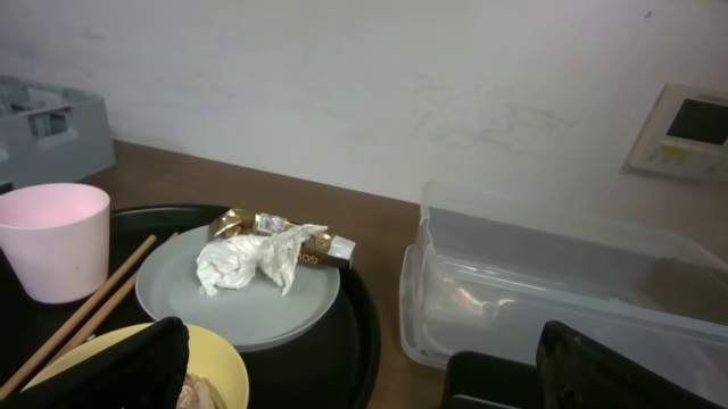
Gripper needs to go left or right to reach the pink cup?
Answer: Left, no doubt.
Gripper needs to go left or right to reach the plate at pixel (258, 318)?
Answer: Left, no doubt.
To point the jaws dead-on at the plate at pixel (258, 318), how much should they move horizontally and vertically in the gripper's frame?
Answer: It's 9 centimetres to the left and 16 centimetres down.
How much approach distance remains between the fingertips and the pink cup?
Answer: Roughly 21 centimetres ahead of the tips.
